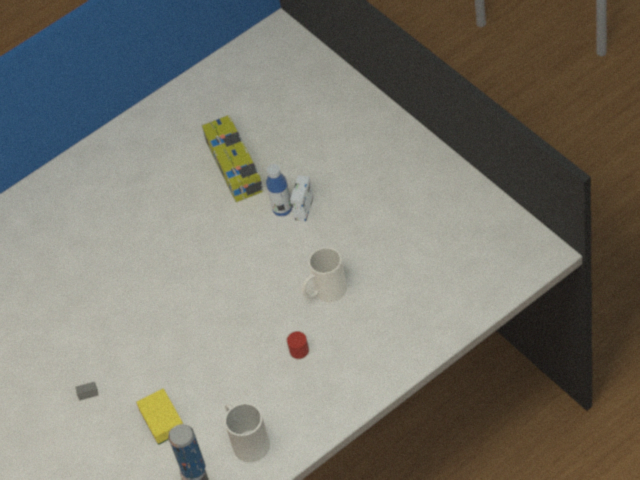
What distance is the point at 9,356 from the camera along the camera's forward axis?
397.6 cm

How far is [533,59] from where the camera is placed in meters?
5.195

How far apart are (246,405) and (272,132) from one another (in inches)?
33.44

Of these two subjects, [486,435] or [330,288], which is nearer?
[330,288]

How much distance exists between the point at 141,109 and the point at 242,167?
0.392 meters

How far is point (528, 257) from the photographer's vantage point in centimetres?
396.0

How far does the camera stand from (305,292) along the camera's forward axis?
3904 mm

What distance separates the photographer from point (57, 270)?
4.108 m

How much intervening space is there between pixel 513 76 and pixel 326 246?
1.338 metres

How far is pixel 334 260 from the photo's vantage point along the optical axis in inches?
155.10

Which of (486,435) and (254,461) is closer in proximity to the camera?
(254,461)

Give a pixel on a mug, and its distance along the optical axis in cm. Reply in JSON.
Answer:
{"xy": [247, 432], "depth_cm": 377.0}

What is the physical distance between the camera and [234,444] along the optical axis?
145.19 inches

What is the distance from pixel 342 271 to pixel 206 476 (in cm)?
59.0

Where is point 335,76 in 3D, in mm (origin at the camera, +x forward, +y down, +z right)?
(4368, -406, 38)

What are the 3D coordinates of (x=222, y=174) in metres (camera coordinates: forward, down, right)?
(4.202, -0.156, -0.233)

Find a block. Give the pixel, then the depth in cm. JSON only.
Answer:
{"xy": [86, 391], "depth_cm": 385.8}

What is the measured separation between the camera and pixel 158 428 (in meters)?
3.764

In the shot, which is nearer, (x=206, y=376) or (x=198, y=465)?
(x=198, y=465)
